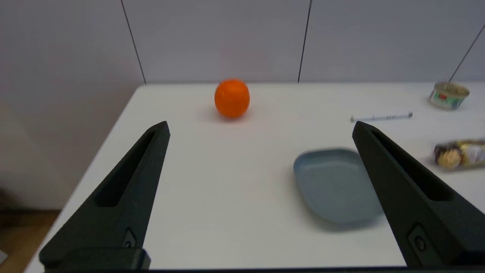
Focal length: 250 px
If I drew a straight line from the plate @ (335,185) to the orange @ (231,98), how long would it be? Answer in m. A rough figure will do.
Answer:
0.25 m
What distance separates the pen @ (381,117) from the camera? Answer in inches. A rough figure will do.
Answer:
20 in
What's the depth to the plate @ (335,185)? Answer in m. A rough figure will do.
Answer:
0.38 m
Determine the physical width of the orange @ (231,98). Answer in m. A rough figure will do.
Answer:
0.07 m
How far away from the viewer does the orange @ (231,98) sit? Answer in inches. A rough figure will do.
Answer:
19 in
